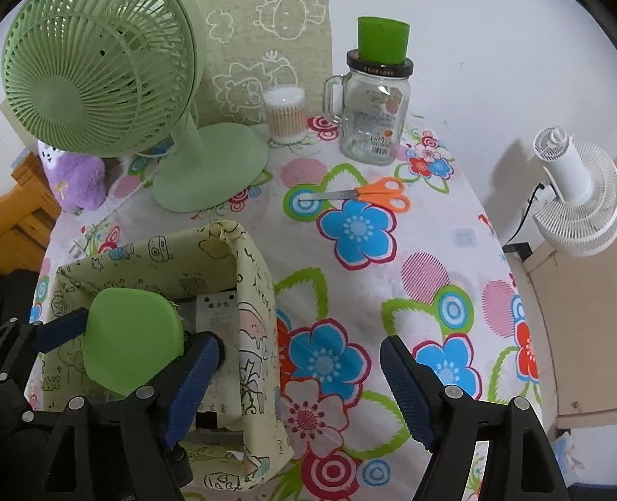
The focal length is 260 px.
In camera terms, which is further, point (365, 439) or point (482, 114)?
point (482, 114)

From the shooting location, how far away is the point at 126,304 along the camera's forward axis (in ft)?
0.439

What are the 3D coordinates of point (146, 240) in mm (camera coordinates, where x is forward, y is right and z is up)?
(154, -112, 9)

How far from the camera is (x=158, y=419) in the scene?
0.056 metres

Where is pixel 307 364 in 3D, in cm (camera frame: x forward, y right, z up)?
(20.1, 0.0, -9.5)

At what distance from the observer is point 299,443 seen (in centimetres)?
16.7

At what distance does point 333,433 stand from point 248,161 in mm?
310

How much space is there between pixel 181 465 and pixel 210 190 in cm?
28.6

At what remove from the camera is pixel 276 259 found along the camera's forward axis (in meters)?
0.252

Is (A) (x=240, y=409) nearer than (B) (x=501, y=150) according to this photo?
Yes

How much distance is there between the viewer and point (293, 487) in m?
0.145

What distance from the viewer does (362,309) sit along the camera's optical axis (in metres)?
0.223

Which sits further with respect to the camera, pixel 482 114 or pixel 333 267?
pixel 482 114

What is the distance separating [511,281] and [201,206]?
0.375 metres

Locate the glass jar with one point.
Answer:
(372, 110)

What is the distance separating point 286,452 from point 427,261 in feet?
0.702

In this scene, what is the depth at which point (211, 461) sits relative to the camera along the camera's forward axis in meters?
0.104

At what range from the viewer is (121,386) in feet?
0.378
